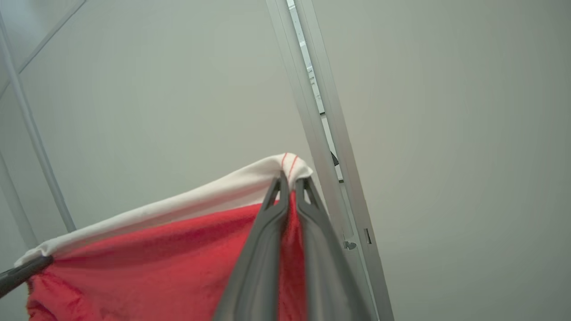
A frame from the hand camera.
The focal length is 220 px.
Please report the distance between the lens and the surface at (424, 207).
401 mm
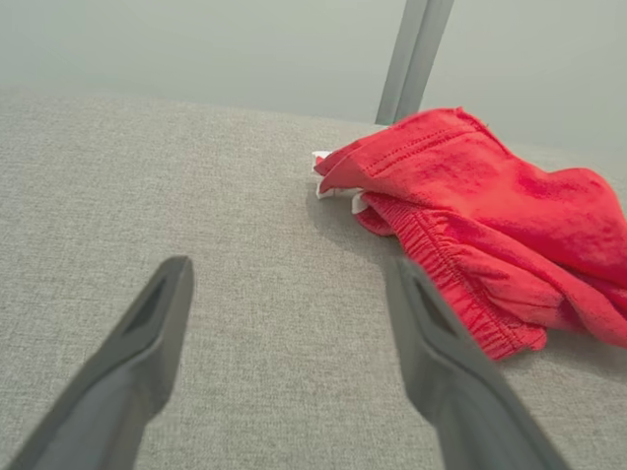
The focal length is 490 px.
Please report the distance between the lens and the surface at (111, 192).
290 mm
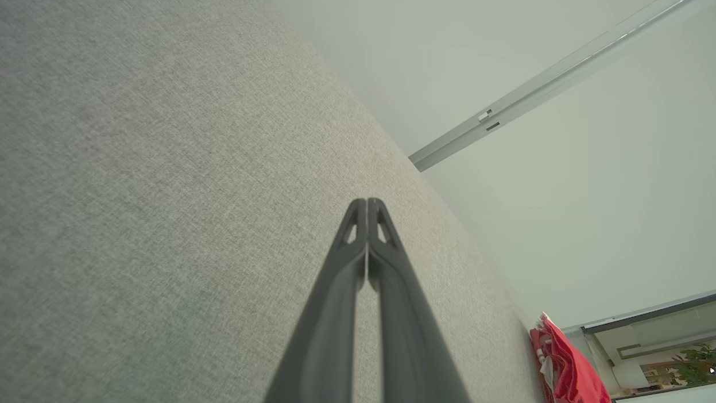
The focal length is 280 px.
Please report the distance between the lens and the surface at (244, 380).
143 mm
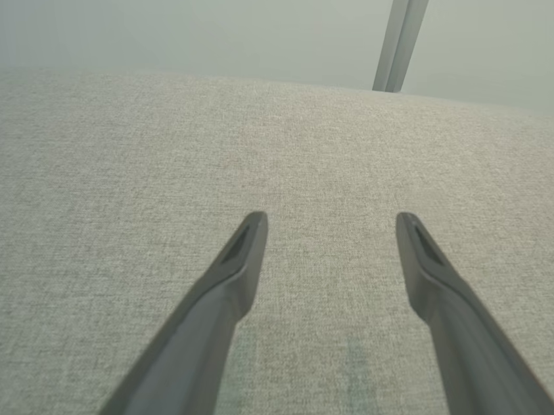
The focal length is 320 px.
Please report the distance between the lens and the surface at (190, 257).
167 mm
